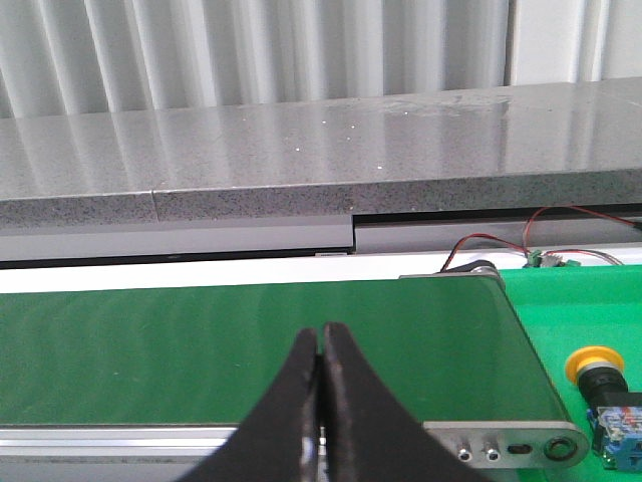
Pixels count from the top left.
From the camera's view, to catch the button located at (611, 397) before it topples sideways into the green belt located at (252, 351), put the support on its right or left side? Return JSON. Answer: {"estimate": "left"}
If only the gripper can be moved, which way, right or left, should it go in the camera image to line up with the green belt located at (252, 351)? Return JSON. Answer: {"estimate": "left"}
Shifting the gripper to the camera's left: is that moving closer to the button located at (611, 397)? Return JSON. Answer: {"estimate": "no"}
